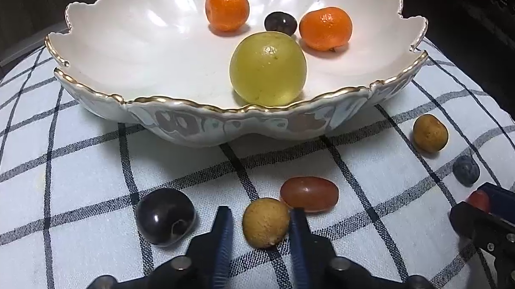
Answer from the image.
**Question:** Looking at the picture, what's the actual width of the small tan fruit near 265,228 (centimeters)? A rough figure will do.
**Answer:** 2 centimeters

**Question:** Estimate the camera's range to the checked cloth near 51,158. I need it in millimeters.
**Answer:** 138 millimeters

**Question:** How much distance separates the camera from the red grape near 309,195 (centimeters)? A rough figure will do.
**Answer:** 12 centimeters

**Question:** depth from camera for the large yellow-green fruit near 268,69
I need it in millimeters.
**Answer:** 140 millimeters

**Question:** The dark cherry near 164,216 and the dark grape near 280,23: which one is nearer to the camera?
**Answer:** the dark cherry

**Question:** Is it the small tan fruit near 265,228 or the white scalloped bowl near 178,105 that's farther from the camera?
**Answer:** the small tan fruit

